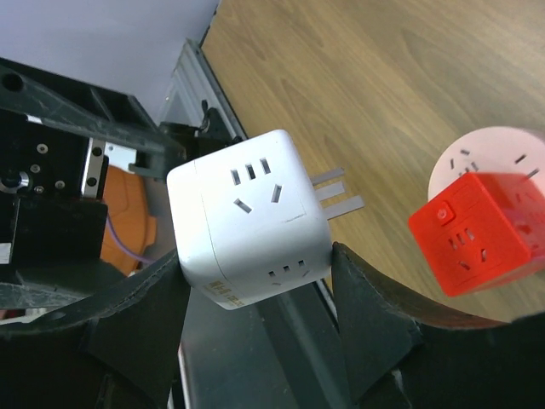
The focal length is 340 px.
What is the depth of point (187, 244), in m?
0.13
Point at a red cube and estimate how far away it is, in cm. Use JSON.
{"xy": [477, 234], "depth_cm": 19.2}
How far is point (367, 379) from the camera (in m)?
0.09
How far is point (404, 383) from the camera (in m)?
0.06
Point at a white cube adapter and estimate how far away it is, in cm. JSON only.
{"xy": [251, 217], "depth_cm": 12.6}
